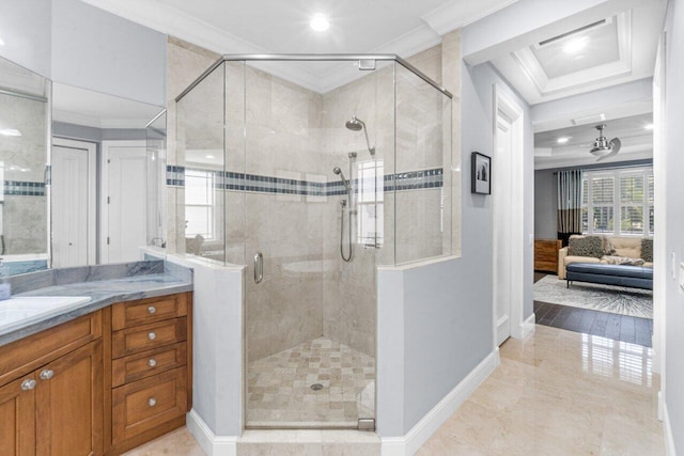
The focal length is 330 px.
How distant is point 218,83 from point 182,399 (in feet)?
6.34

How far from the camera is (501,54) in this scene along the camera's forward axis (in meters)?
2.25

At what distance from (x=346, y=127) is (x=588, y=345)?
3171mm

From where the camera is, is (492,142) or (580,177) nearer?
(492,142)

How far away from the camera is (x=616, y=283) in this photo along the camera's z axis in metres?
5.39

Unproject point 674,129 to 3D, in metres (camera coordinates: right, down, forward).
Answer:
(1.63, -0.48, 1.59)

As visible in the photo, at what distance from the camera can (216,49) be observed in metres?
2.53

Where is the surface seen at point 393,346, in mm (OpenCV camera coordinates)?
(277, 635, 1746)

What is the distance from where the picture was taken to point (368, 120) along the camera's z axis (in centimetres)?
240

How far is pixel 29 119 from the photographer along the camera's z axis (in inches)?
72.5

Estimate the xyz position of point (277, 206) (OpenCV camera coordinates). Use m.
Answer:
(-0.49, -0.16, 2.47)

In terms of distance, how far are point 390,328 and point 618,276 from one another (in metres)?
5.64

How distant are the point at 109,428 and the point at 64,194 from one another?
1.36 meters

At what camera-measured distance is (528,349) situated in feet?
10.2

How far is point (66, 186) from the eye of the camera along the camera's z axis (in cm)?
199

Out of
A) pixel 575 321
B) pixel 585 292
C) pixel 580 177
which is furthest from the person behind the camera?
pixel 580 177

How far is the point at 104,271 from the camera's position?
2135 millimetres

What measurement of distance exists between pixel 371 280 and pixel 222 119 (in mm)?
1388

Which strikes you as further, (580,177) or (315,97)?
(580,177)

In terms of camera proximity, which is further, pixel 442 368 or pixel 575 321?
pixel 575 321

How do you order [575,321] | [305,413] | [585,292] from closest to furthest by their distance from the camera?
[305,413] → [575,321] → [585,292]

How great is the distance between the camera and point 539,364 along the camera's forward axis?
2.80 meters

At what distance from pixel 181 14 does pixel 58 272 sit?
188cm
